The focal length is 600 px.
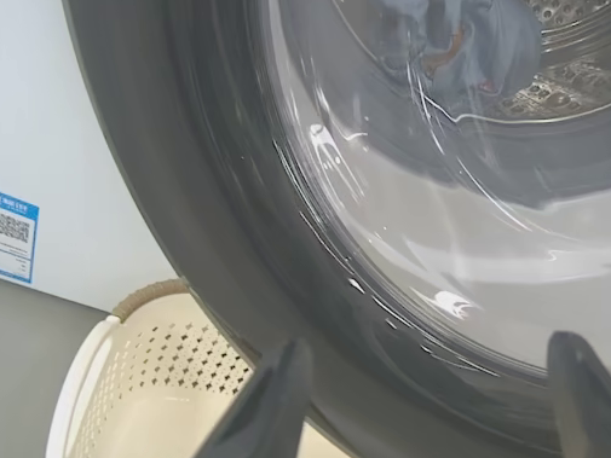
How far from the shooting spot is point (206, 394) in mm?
541

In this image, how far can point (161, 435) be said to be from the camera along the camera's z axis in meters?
0.52

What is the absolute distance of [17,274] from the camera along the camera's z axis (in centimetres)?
52.6

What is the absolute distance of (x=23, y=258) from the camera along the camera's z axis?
50.8cm

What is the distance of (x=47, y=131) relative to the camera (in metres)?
0.41

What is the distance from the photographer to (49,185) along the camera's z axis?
0.44 meters

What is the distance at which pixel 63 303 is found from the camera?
0.56 m

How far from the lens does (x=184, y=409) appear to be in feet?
1.77

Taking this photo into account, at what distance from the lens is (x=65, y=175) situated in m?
0.43
